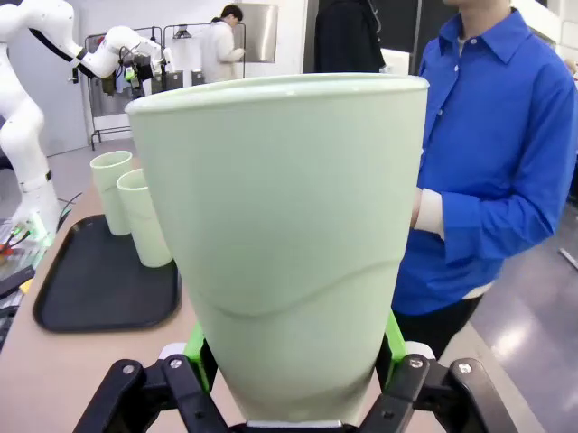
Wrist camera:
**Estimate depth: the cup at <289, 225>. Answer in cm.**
About 6.4 cm.

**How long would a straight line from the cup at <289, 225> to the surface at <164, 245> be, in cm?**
About 51.0 cm apart.

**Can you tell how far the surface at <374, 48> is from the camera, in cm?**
200.1 cm from the camera.

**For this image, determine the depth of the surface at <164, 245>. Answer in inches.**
Roughly 20.7 in from the viewpoint.

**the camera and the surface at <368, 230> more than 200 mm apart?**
no

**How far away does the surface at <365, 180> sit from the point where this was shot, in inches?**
2.5 in.

